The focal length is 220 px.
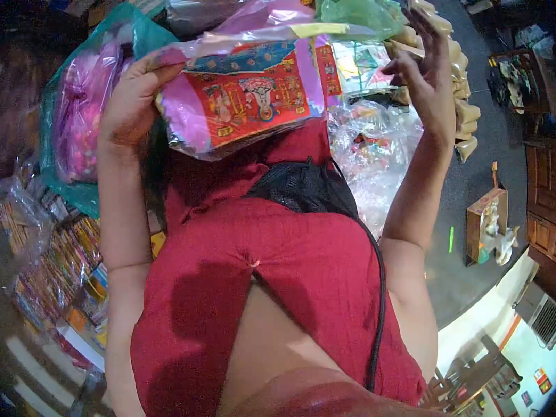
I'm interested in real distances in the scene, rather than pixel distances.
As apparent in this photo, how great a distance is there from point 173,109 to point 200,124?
0.04 meters

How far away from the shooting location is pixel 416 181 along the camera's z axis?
0.844 ft

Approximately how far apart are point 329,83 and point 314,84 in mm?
363

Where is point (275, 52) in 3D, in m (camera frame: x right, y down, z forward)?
(-0.004, -0.236, 0.262)

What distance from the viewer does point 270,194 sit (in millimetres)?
329

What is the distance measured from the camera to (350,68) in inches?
23.35

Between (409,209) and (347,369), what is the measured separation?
244 mm

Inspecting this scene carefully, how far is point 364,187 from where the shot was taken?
0.52 m

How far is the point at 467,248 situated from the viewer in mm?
894

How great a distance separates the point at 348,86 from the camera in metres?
0.61

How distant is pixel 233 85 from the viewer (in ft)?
0.73

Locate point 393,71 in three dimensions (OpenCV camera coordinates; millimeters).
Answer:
(139, -167, 192)

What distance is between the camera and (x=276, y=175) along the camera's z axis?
1.139ft

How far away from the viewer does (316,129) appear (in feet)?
1.13

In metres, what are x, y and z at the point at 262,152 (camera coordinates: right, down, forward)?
(-0.027, -0.096, 0.360)

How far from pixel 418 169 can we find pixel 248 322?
0.925 ft

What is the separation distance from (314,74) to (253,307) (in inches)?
14.19

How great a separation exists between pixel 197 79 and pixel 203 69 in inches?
0.68
